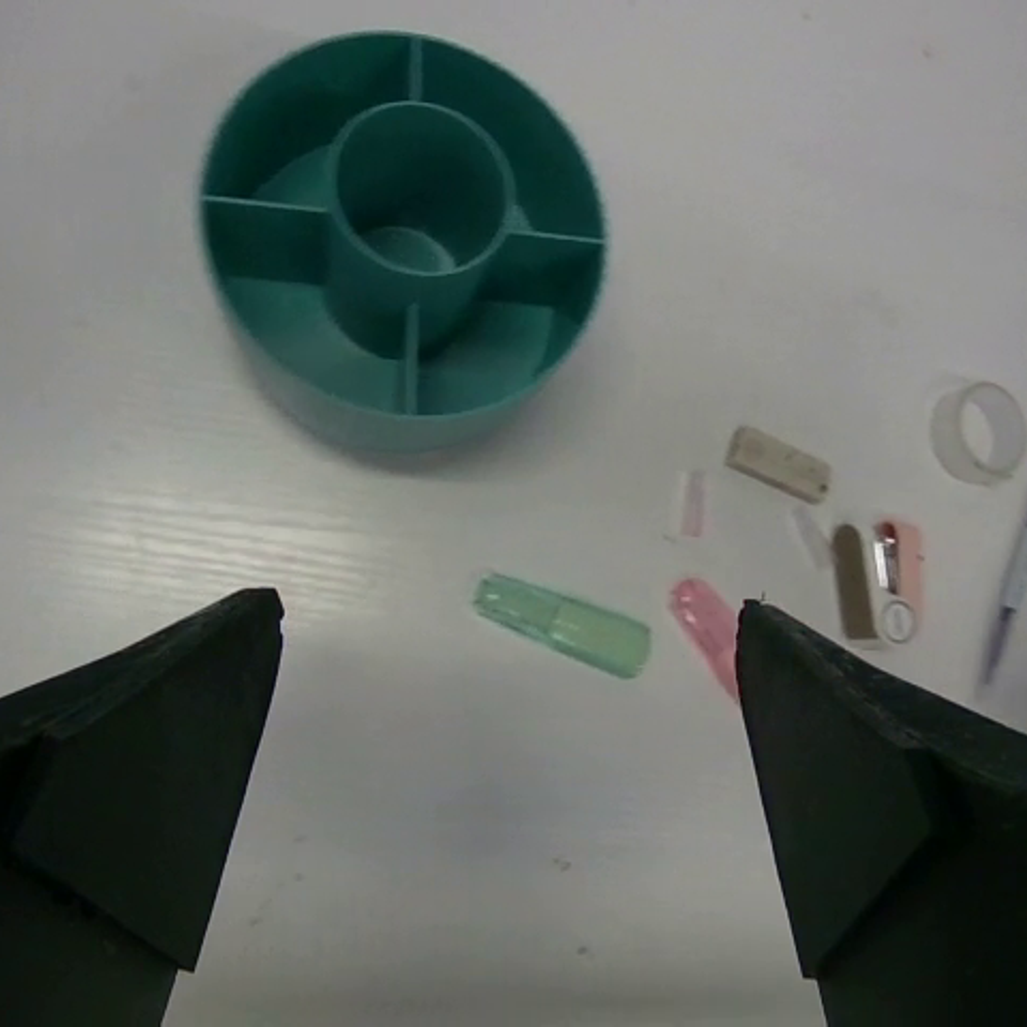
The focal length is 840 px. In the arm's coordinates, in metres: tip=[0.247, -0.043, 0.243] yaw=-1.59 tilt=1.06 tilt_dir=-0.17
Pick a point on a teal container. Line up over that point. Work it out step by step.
Teal container: pixel (401, 212)
Going straight down, the gripper lands at: (386, 640)
Gap right in the image ≈ -0.006 m
Gap up in the image ≈ 0.168 m
Image right, in the arm's axes = (cos(yaw), sin(yaw)) = (cos(-1.59), sin(-1.59)) = (-0.019, -1.000)
Image up, in the arm's axes = (-sin(yaw), cos(yaw)) = (1.000, -0.019)
Move = gap right · image right + gap up · image up = -0.006 · (-0.019, -1.000) + 0.168 · (1.000, -0.019) = (0.168, 0.003) m
Target = tip + move = (0.247, -0.043) + (0.168, 0.003) = (0.415, -0.040) m
Distance to move = √(0.168² + 0.003²) = 0.168 m
Already lined up (within 0.02 m)? 0.168 ≥ 0.02, so no
